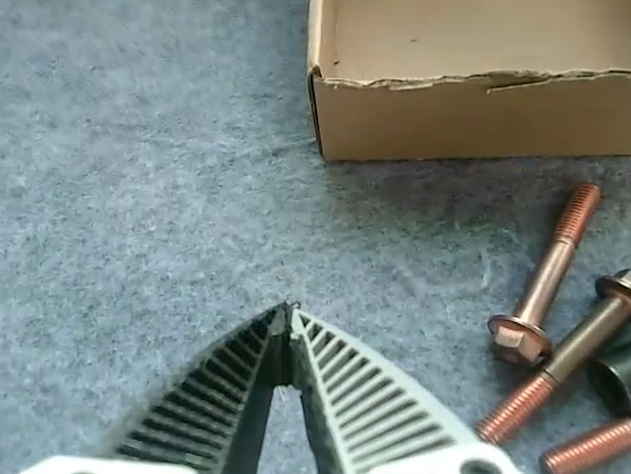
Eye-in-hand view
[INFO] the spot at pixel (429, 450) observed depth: 8.2 cm
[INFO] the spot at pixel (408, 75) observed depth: 21.7 cm
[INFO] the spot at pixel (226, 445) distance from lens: 8.5 cm
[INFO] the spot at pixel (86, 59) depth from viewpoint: 24.3 cm
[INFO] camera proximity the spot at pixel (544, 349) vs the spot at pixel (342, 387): the spot at pixel (342, 387)
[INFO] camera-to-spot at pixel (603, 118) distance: 17.1 cm
